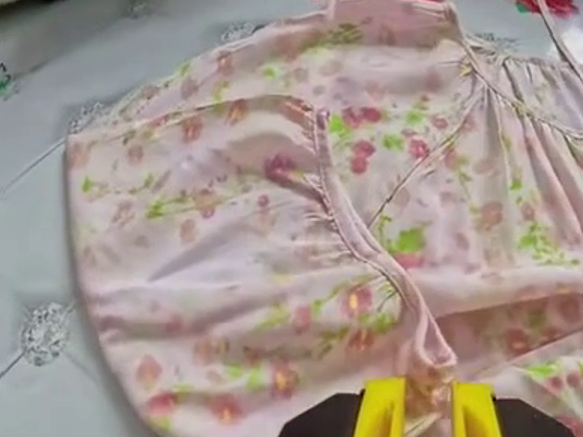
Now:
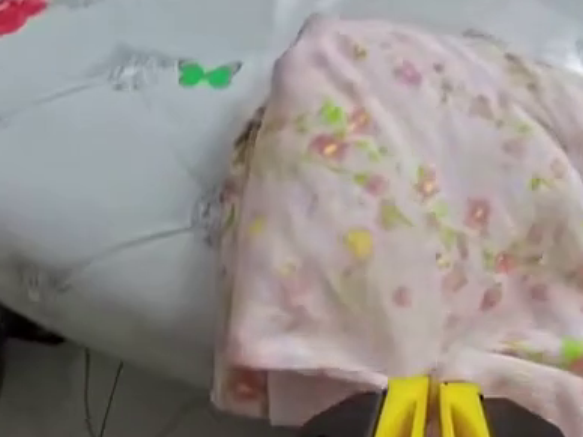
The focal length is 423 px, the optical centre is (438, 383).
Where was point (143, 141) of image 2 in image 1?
out of view
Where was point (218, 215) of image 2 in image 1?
out of view
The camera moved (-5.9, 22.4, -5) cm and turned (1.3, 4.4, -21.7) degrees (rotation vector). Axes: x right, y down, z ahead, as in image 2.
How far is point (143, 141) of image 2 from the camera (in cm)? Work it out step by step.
Match in image 1: out of view, so can't triangulate
Estimated depth ≈ 17.8 cm
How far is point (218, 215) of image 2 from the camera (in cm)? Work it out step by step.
Match in image 1: out of view, so can't triangulate
Estimated depth ≈ 19.2 cm
